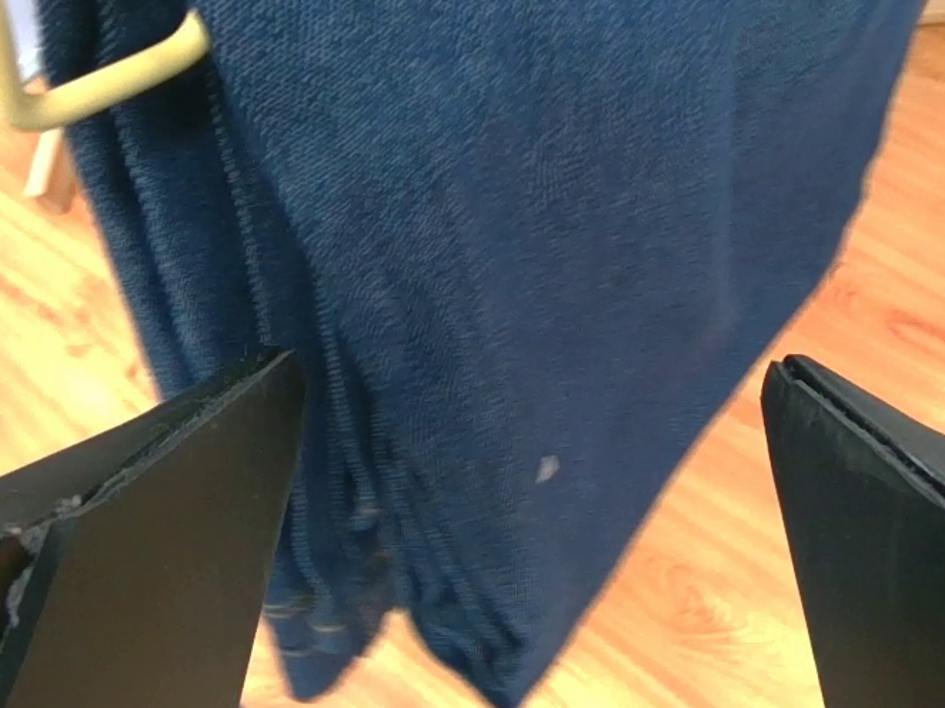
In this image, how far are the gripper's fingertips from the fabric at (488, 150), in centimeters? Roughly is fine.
4 centimeters

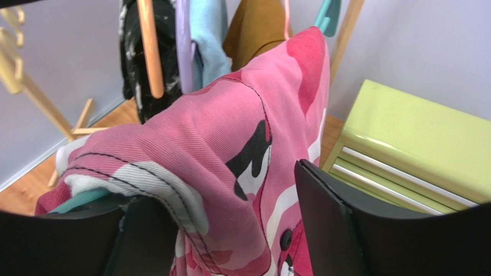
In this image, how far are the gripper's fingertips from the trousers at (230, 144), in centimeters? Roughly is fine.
3 centimeters

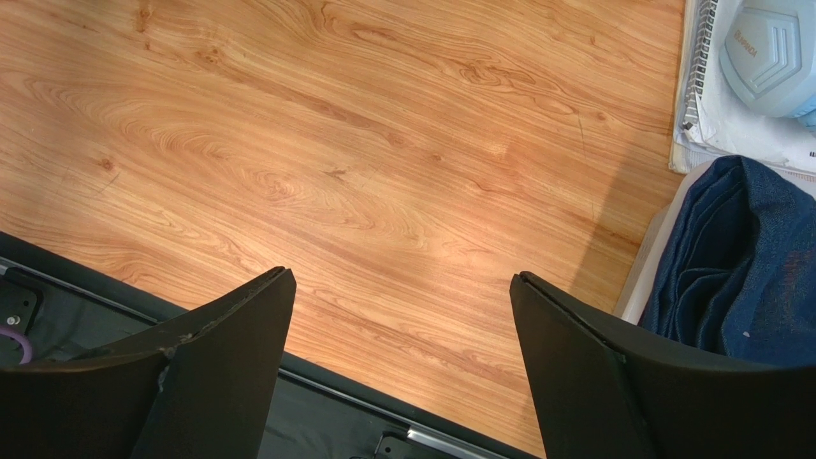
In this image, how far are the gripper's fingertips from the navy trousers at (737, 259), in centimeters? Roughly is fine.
31 centimeters

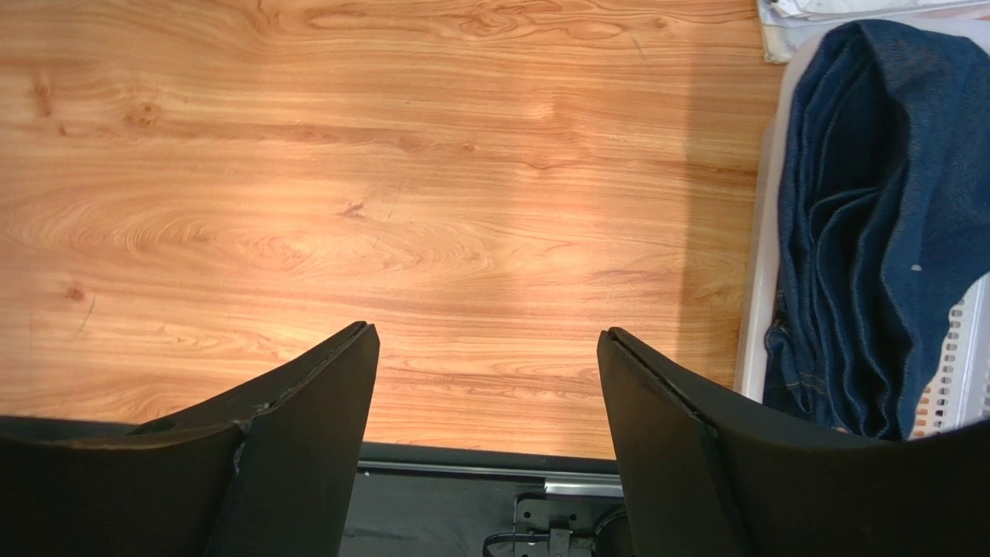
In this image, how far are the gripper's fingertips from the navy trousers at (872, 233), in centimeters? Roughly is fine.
23 centimeters

